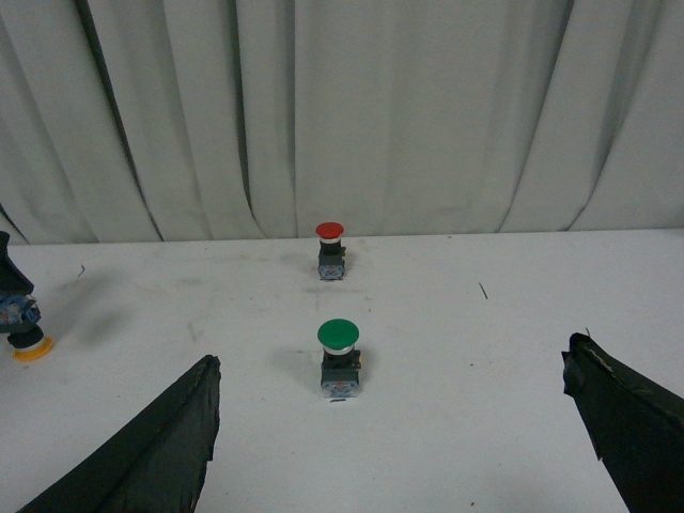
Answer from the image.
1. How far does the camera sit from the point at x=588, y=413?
93 mm
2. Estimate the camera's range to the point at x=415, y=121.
586 mm
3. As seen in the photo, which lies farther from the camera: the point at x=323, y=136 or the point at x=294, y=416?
the point at x=323, y=136
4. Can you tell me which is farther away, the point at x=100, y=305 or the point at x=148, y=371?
the point at x=100, y=305
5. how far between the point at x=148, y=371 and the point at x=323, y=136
373 mm
